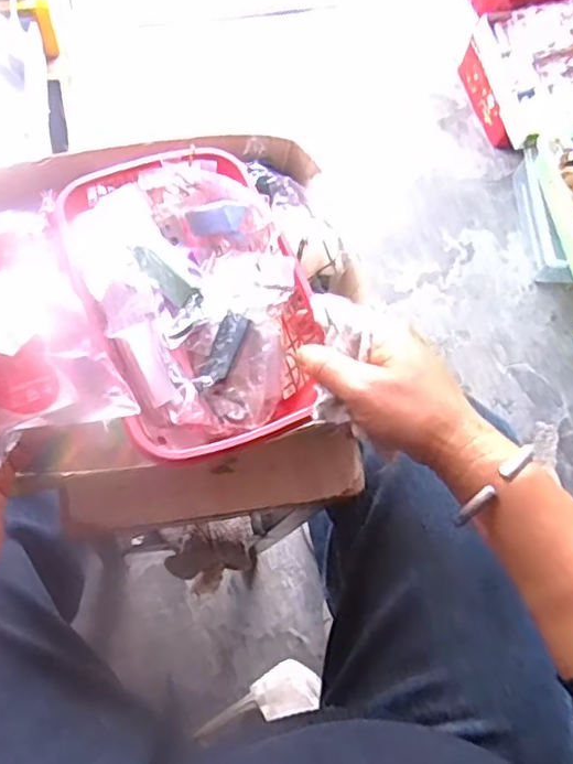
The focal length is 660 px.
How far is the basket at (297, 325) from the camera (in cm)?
44.8
